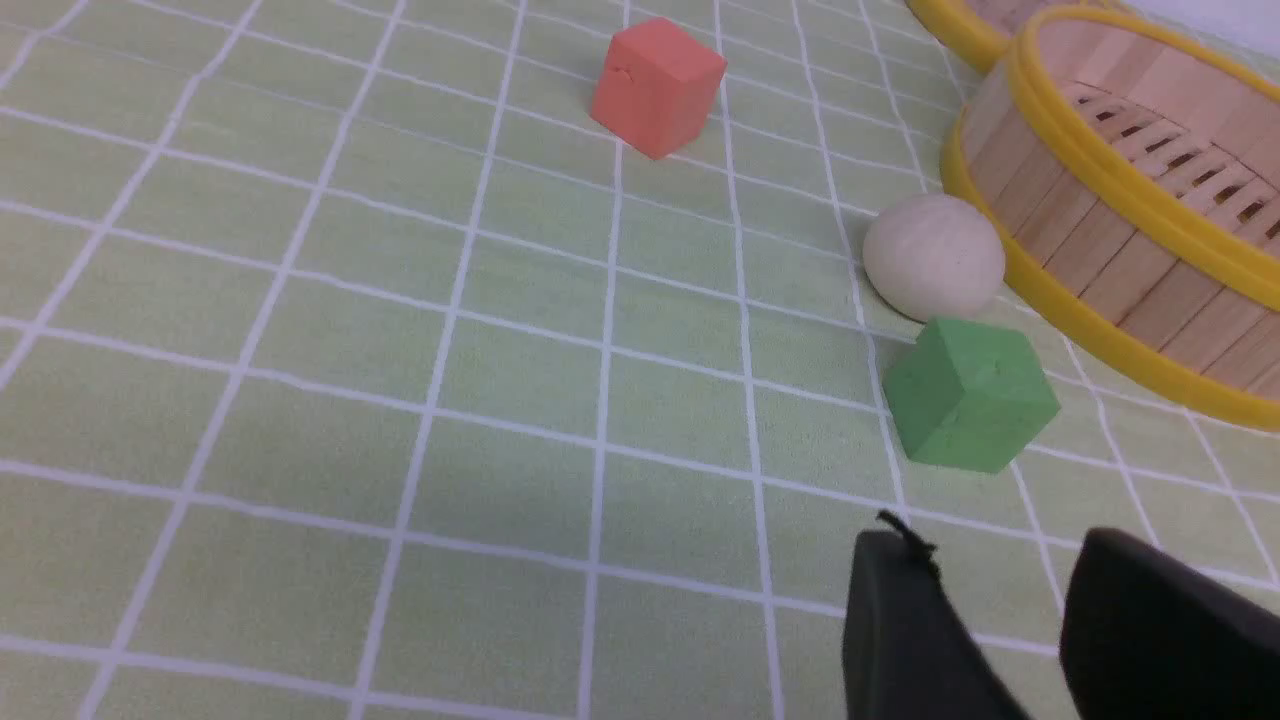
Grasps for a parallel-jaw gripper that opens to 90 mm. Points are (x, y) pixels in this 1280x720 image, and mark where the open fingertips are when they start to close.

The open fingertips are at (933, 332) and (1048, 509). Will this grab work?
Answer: Yes

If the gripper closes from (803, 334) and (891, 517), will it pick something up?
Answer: No

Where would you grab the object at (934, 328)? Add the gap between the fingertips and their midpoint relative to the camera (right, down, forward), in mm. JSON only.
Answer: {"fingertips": [[840, 338], [1058, 503]], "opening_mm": 87, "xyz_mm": [100, 16, 302]}

